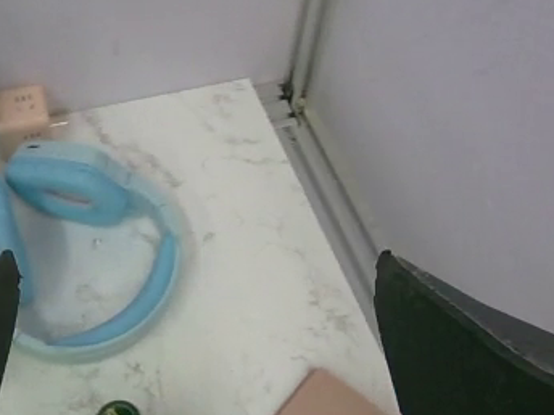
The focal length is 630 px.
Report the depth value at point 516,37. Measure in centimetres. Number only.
43.7
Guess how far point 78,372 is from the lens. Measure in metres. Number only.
0.529
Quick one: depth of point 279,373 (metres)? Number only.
0.555
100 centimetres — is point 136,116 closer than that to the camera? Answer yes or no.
yes
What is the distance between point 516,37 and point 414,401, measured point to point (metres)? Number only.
0.370
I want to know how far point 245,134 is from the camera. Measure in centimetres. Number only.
70.4
